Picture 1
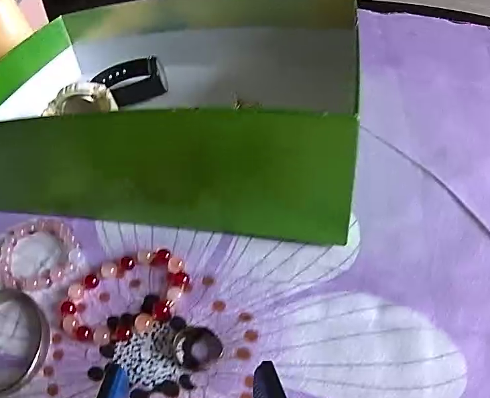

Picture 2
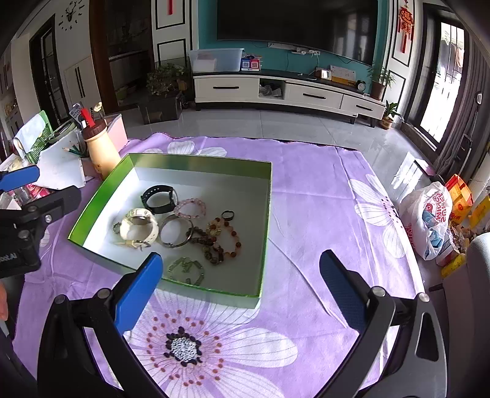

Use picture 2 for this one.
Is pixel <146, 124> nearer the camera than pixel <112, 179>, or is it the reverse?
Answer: Pixel <112, 179>
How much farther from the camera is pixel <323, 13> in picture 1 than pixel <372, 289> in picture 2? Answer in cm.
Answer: 24.9 cm
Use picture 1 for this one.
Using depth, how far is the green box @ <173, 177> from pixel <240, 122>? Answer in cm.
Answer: 4.9 cm
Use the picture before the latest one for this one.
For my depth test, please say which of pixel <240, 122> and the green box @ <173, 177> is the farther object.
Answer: The green box @ <173, 177>
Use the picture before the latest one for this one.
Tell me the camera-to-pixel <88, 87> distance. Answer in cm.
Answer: 28.5 cm
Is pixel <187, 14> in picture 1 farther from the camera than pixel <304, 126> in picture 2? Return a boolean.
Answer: False
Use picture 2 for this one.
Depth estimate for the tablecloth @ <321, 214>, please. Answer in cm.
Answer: 31.5 cm
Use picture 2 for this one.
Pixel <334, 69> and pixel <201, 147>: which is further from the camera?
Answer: Pixel <334, 69>
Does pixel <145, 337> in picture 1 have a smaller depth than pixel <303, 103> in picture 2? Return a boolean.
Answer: True
